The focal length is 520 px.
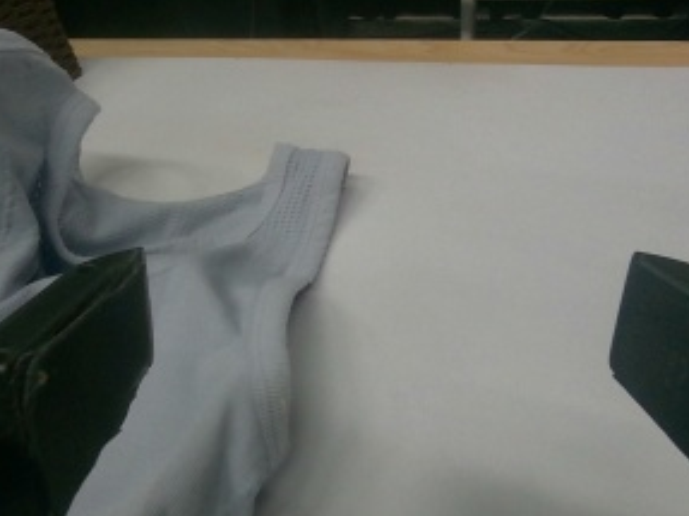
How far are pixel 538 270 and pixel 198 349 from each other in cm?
16.0

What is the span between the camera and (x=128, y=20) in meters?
1.351

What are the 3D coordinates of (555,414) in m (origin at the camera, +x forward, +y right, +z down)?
(0.192, 0.076, 0.056)

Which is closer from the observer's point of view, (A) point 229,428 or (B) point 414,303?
(A) point 229,428

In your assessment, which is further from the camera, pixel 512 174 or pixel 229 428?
pixel 512 174

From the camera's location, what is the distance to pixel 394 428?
0.642ft

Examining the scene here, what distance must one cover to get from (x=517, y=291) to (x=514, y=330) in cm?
2.2

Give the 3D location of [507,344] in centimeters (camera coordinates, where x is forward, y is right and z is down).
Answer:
(21.6, 6.7, 3.5)

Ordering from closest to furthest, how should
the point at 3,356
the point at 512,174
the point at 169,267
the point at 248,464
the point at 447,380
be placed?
the point at 3,356 → the point at 248,464 → the point at 447,380 → the point at 169,267 → the point at 512,174

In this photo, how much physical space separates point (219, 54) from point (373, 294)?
0.416 meters

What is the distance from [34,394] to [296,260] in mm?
210

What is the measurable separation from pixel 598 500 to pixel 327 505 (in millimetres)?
87

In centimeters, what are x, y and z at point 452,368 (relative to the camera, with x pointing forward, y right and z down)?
(21.1, 4.3, 4.4)

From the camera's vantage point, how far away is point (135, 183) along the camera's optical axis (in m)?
0.345

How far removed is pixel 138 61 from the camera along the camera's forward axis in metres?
0.521

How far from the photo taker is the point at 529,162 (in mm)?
306

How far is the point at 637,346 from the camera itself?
0.263ft

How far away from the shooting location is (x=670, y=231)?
9.86 inches

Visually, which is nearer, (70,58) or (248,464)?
(248,464)

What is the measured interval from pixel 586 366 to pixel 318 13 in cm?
175.0

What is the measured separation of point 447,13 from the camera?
81.12 inches

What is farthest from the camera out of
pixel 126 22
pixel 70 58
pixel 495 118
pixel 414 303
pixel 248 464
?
pixel 126 22

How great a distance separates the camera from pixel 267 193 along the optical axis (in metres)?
0.314
